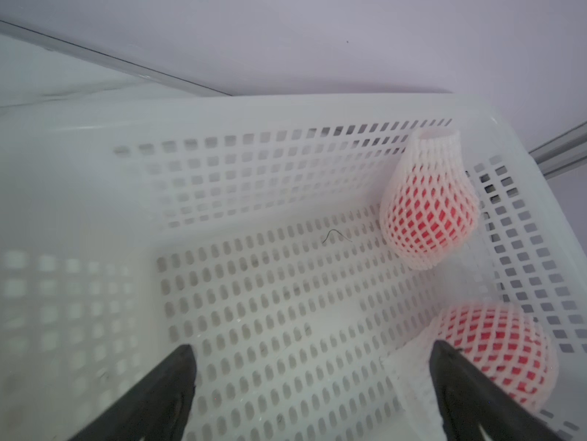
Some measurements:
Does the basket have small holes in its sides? Yes, its sides are covered in rows of small holes.
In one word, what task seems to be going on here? Grasping
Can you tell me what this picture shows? Two red-and-white items, which look like something red wrapped in white foam netting, sit at the right side of a white perforated basket, with dark gripper fingers visible at the bottom.
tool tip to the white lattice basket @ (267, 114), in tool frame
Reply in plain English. Move 2.7 cm to the left, 7.2 cm up and 9.5 cm forward.
